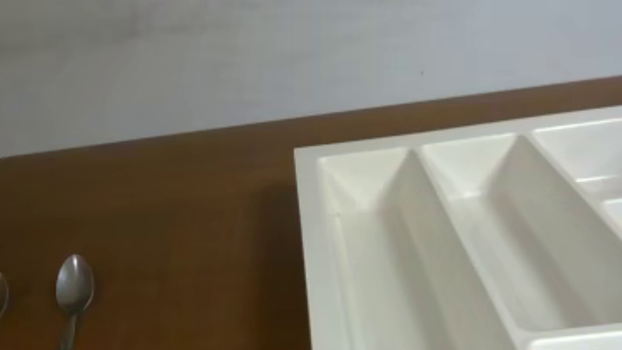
Let me know the depth of pixel (x=570, y=245). Give it in inches.
The distance between the camera and pixel (x=570, y=245) comes out to 14.1 inches.

Of the two, pixel (x=107, y=264) and pixel (x=153, y=196), which one is farther back?
Looking at pixel (x=107, y=264) and pixel (x=153, y=196), the one further back is pixel (x=153, y=196).

pixel (x=250, y=12) or pixel (x=174, y=240) nearer to camera
Looking at pixel (x=250, y=12) and pixel (x=174, y=240), what sits nearer the lens is pixel (x=174, y=240).

does the camera sit more than 17 inches from pixel (x=271, y=119)
Yes or no?
yes

What's the distance from my viewpoint to pixel (x=55, y=160), in inches?
Pixel (x=55, y=160) is at a depth of 24.0 inches.

